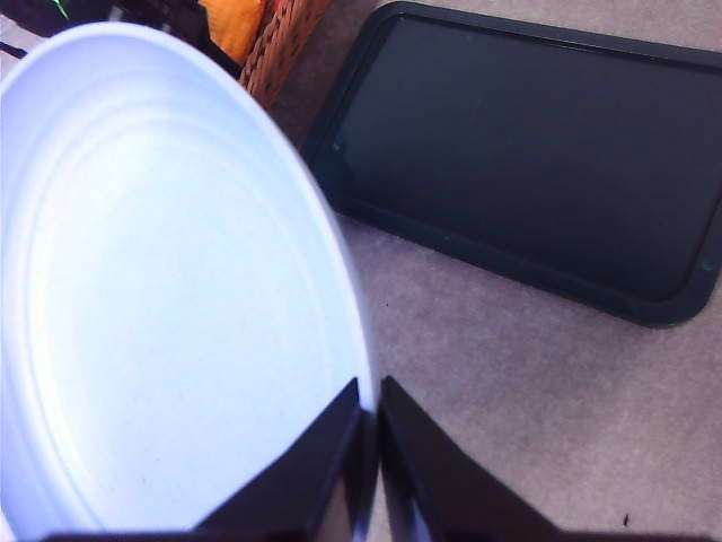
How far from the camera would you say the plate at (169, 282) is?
15.8 cm
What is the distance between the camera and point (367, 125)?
36.2 cm
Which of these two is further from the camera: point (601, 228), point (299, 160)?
point (601, 228)
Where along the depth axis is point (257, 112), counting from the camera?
12.1 cm
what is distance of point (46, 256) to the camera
19.4 cm
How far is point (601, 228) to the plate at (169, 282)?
23.3 cm
